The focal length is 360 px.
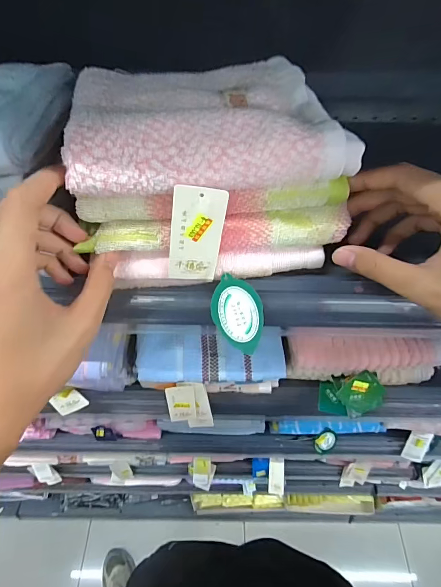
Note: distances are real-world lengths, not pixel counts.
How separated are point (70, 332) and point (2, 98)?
0.562ft

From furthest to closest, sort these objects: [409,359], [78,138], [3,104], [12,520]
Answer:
[12,520]
[409,359]
[3,104]
[78,138]

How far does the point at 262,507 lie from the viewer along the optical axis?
123.5 cm

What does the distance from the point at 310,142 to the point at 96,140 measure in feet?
0.429

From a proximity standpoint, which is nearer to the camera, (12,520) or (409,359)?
(409,359)

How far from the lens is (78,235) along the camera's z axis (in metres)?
0.261

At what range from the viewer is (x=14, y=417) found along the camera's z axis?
0.211m

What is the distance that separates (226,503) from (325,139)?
132.6 centimetres

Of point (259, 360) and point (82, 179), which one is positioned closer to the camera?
point (82, 179)

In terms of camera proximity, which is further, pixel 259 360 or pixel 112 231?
pixel 259 360

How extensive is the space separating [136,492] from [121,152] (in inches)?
51.71

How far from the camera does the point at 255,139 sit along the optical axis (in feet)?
0.736

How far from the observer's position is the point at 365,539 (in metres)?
1.292

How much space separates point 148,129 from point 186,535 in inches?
64.54

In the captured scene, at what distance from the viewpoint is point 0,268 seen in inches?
7.52

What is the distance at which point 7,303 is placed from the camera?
19.2 centimetres

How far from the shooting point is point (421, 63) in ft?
2.282

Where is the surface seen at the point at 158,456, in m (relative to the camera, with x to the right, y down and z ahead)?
(-0.137, 0.364, 0.795)

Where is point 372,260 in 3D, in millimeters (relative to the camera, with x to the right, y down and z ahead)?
(108, -23, 253)

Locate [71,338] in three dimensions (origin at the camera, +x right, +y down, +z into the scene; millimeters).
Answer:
(-93, 28, 224)

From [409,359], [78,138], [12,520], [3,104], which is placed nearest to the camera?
[78,138]

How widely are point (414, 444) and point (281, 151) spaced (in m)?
0.653

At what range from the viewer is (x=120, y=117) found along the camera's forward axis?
221mm
